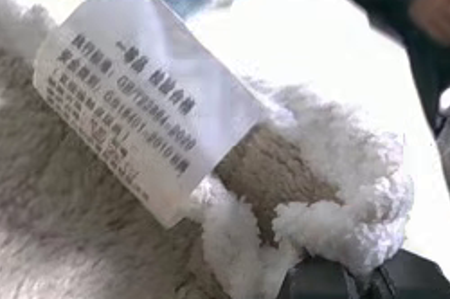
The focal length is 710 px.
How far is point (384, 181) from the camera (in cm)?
9.0
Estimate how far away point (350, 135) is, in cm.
9.4
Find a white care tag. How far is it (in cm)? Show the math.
Pixel: (141, 90)
Opposite edges: (70, 17), (214, 166)
Apparent span = sqrt((214 - 70)^2 + (166 - 17)^2) = 207 px
True span: about 3.0 cm
Distance = focal length * true span / apparent span = 710 * 3.0 / 207 = 10.3 cm
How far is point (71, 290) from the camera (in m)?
0.105
